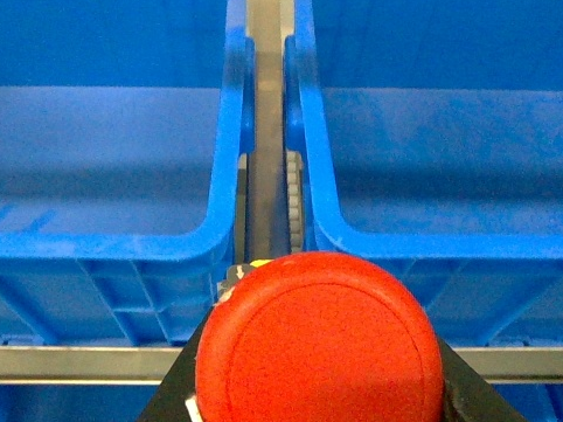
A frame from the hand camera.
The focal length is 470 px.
Q1. I'd like the distance from the camera to point column 190, row 296.
(a) 289 mm (b) 465 mm
A1. a

Q2. how far away is point column 317, row 194 from the camera in this shot
(a) 521 mm (b) 258 mm (c) 2123 mm (d) 1052 mm
A2. b

Q3. Which object lies further away from the lens, point column 398, row 343 or point column 255, row 200?
(a) point column 255, row 200 (b) point column 398, row 343
A3. a

Q4. What depth would a depth sensor at the camera report for point column 81, row 53?
(a) 485 mm (b) 259 mm
A4. a

Q5. Along the viewing direction, how far away is point column 154, row 251?
(a) 129 mm (b) 40 mm (c) 230 mm (d) 72 mm
A5. c

Q6. From the camera, how far is point column 485, row 20?
(a) 477 mm (b) 951 mm (c) 240 mm
A6. a

